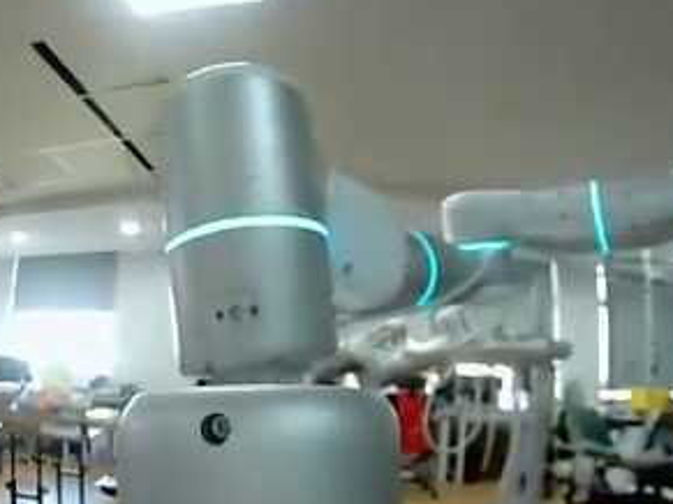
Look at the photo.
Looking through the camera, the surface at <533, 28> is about 2.11 m away.
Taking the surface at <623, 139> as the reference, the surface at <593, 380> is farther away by 2.12 m.
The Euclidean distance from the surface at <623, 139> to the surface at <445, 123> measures 1.27 m.
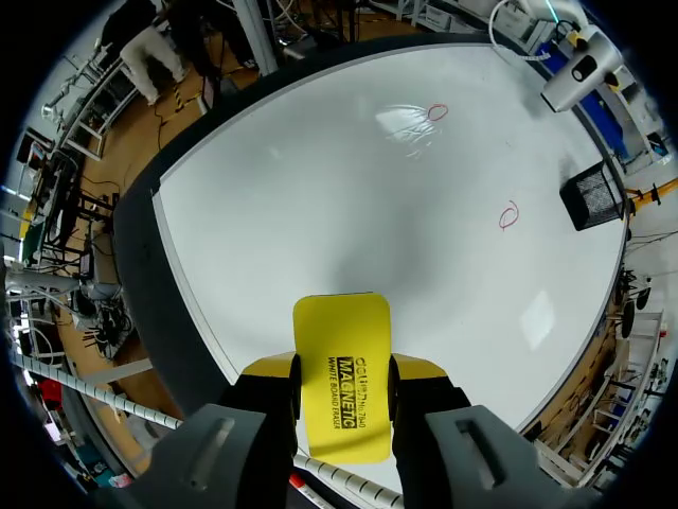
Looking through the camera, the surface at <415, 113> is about 0.22 m away.
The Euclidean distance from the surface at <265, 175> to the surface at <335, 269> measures 0.13 m.
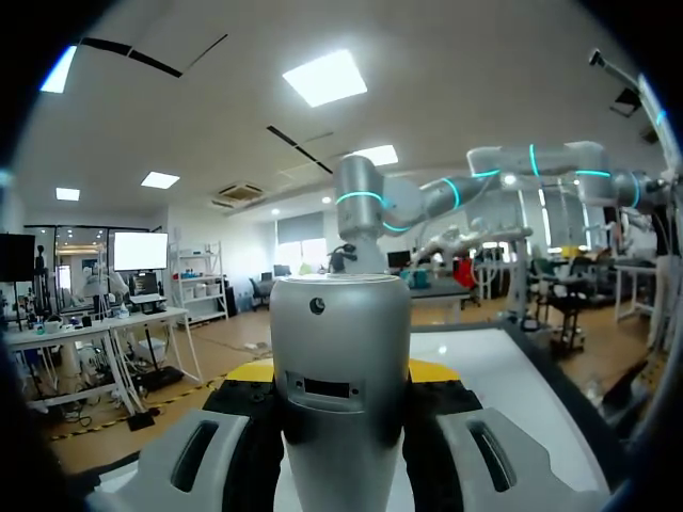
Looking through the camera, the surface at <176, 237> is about 3.80 m away.
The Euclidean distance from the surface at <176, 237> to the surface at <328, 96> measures 4.17 m.
